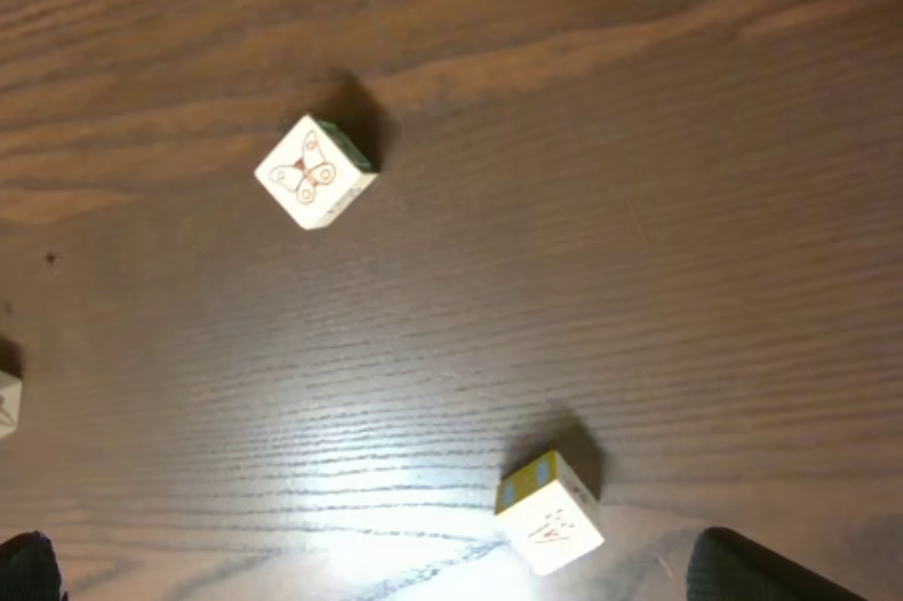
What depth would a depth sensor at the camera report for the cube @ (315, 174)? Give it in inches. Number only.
9.2
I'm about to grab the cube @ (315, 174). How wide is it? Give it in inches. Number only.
1.4
